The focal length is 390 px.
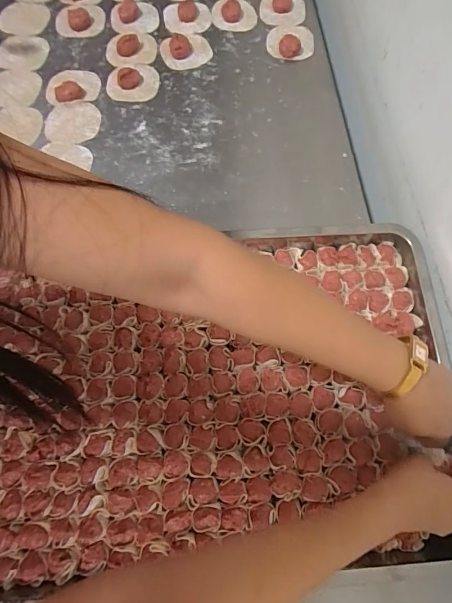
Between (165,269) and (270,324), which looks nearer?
(165,269)

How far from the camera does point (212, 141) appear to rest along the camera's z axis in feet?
2.003

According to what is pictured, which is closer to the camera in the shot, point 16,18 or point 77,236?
point 77,236

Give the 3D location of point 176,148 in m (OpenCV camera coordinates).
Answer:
(-0.077, -0.238, 0.606)

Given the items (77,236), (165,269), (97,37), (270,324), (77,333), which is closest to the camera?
(77,236)

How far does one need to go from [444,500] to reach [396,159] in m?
0.449

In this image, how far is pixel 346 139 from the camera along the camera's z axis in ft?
1.992

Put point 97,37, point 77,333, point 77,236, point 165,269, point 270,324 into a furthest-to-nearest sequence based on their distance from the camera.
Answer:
point 97,37
point 77,333
point 270,324
point 165,269
point 77,236

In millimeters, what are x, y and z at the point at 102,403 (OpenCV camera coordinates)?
(-142, 117, 451)

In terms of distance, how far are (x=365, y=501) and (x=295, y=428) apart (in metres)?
0.119

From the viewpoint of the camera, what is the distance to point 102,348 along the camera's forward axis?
1.536ft

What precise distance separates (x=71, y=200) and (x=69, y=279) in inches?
1.88

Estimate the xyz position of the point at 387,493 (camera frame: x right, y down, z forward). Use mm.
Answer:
(140, 165, 336)

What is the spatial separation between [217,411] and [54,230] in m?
0.299

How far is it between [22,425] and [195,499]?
0.681ft

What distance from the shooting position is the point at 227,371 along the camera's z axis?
464mm

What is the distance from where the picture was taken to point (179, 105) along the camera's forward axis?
63.6 centimetres

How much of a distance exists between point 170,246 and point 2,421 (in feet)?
1.082

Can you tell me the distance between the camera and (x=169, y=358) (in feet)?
1.508

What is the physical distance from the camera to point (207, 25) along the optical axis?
0.699 m

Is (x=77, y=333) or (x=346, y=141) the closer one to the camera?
(x=77, y=333)

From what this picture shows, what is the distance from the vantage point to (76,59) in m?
0.662

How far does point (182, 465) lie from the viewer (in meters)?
0.427
